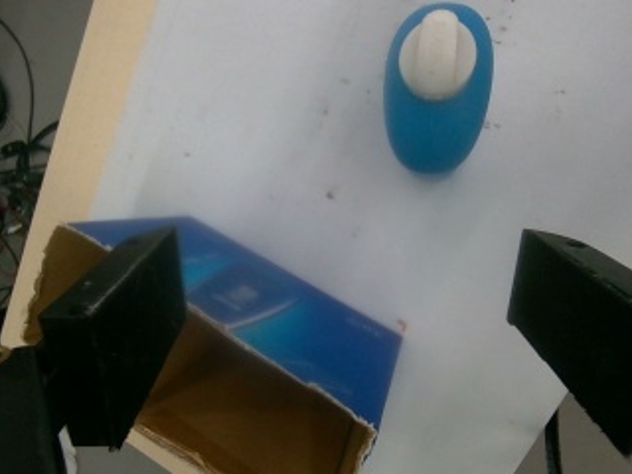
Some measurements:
<question>box visible? Write 1 for yes and 0 for no.</question>
<answer>1</answer>
<question>From this vantage point, how far off is the point at (374,338), in centimeters? Round it.</question>
<answer>36 centimeters.</answer>
